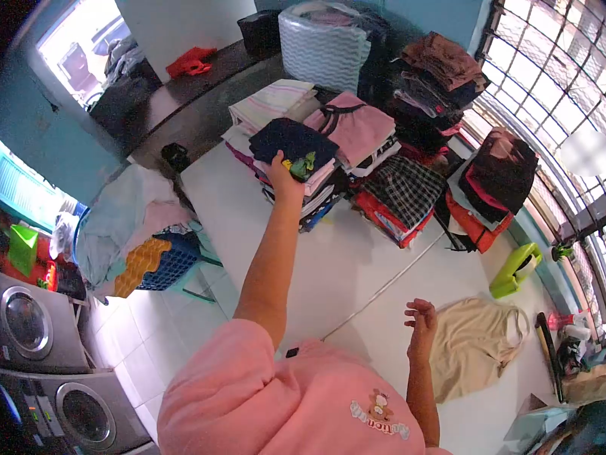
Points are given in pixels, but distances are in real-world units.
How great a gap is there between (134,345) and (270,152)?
5.738 ft

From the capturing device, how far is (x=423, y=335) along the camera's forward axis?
0.367m

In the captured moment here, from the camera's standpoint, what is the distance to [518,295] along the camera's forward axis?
1.448 feet

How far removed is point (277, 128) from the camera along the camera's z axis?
47.2 centimetres

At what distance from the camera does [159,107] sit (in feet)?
2.300

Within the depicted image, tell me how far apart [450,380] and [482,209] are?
0.473 meters

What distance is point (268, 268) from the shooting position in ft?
1.263

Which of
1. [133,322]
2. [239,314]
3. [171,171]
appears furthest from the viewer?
[133,322]

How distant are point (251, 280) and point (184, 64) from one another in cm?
100.7

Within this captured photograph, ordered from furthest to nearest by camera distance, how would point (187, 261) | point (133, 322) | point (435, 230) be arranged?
point (133, 322), point (187, 261), point (435, 230)

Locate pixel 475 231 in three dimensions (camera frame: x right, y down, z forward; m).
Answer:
(0.437, 0.009, 0.470)

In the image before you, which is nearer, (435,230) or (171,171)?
(435,230)

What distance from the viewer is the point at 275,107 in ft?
1.911

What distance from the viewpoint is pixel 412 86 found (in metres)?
0.468

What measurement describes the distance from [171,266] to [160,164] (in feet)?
1.309

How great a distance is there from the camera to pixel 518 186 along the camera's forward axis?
1.071ft

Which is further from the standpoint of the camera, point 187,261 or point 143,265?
point 187,261

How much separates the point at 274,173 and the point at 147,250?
19.93 inches

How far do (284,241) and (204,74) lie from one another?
0.844m

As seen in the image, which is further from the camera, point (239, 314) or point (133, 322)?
point (133, 322)

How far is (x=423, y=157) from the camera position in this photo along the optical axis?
0.635m

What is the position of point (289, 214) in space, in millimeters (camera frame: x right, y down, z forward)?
(-24, -23, 415)

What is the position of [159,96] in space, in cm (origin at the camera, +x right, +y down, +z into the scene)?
(-59.8, -53.1, 70.4)
